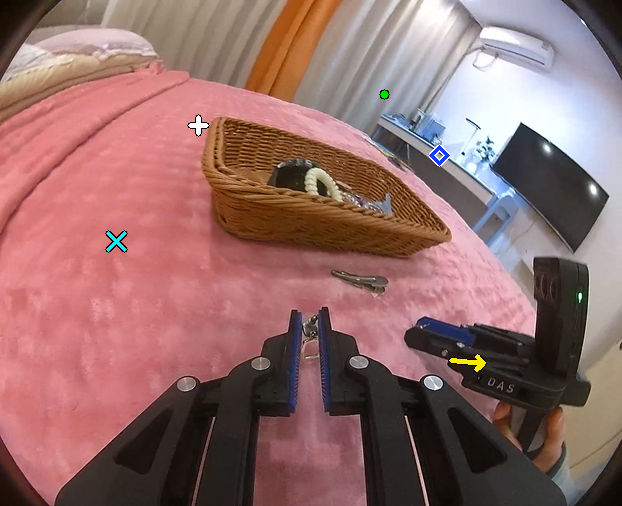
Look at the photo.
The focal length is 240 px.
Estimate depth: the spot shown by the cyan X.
About 13.0 centimeters.
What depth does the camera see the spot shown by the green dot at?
About 179.9 centimeters.
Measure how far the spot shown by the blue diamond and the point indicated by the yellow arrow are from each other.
About 170.7 centimeters.
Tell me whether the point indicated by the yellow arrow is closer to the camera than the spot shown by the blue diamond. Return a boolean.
True
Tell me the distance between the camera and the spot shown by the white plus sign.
About 35.3 centimeters.
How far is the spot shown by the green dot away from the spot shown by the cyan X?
About 240.9 centimeters.
